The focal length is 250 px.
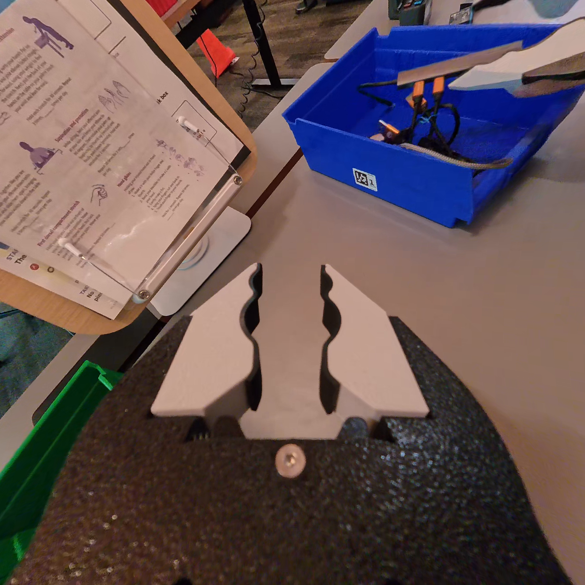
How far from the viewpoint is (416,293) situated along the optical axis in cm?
29.3

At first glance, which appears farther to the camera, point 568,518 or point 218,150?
point 218,150

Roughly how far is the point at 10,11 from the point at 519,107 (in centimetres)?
56.1

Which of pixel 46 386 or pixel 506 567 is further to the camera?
pixel 46 386

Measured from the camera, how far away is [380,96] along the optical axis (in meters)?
0.449

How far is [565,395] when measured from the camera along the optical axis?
21.3 centimetres

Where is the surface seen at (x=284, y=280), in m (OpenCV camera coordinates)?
(-0.012, -0.017, 0.365)

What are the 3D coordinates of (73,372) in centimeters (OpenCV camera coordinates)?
(-38.2, 14.0, 42.8)

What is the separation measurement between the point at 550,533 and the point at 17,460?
48.7cm

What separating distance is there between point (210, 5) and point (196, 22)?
134 mm

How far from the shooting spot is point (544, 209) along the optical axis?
0.285 metres

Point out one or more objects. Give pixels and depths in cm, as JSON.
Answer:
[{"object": "tabletop", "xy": [411, 285], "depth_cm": 29.9}]

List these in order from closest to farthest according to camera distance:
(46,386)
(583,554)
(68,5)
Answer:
(583,554), (68,5), (46,386)

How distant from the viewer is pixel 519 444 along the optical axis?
210mm

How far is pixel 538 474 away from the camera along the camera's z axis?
0.199m

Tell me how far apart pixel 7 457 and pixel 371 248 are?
65.8 centimetres

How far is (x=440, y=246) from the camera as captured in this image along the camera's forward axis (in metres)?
0.308

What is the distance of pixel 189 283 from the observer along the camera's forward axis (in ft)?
1.385
